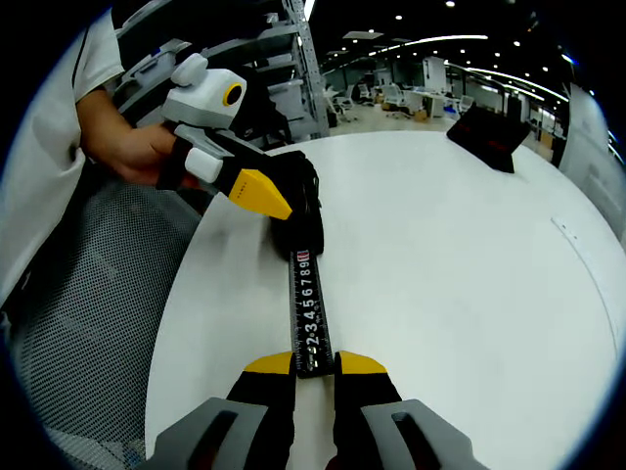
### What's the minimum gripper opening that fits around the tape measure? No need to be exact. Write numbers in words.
Two centimetres

